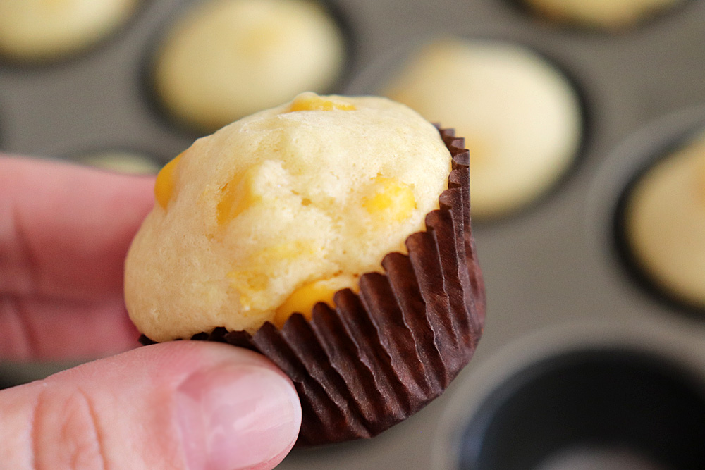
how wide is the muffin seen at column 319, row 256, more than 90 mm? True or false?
False
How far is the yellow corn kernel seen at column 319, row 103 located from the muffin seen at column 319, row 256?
Approximately 24 mm.
